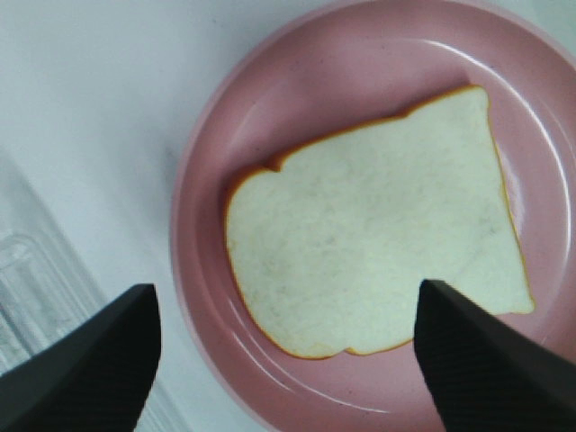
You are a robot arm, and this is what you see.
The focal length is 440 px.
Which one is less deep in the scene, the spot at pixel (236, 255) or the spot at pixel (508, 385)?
I'd say the spot at pixel (508, 385).
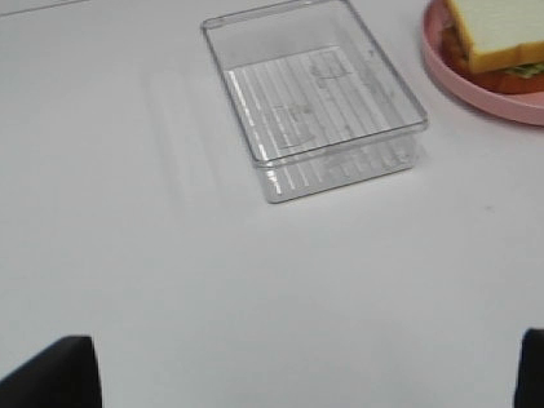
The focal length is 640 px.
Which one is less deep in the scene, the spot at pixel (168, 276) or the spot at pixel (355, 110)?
I'd say the spot at pixel (168, 276).
